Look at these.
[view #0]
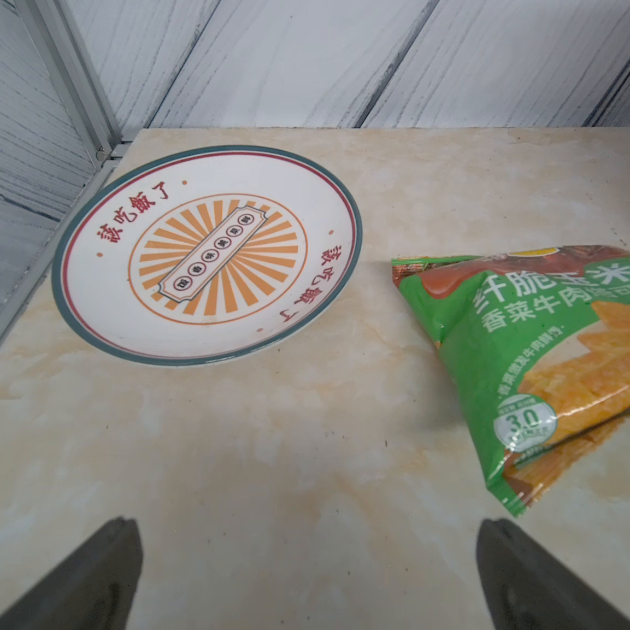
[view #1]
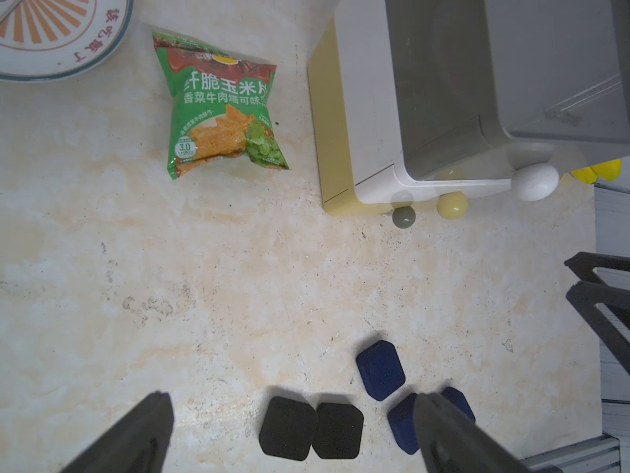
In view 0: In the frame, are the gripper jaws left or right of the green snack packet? left
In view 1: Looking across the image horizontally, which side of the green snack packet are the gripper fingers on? right
